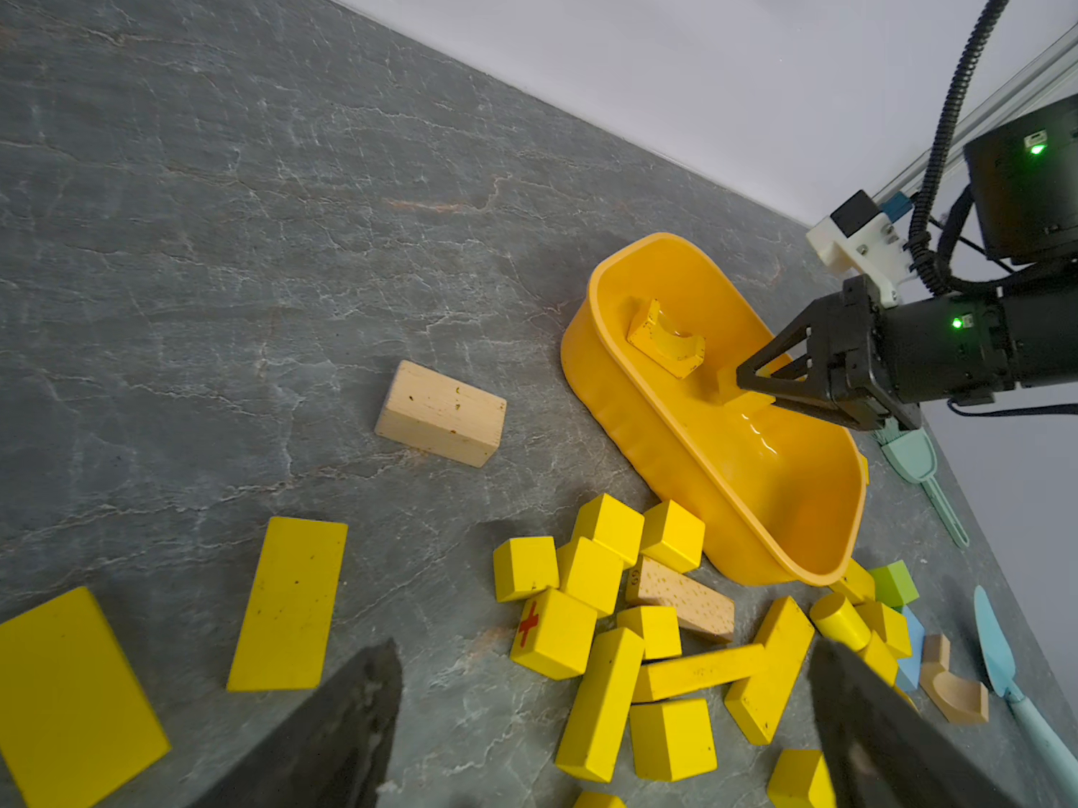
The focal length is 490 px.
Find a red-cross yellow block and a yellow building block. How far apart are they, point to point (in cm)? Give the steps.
Red-cross yellow block: at (554, 631), depth ≈ 23.1 cm
Yellow building block: at (593, 733), depth ≈ 22.0 cm
Offset across the image ≈ 4.3 cm
Depth offset = 23.1 - 22.0 = 1.1 cm
Total distance = √(offset across the image² + depth offset²) = √(4.3² + 1.1²) = 4.4 cm
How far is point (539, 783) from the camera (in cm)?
22.5
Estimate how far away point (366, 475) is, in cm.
24.5
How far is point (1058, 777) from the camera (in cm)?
43.0
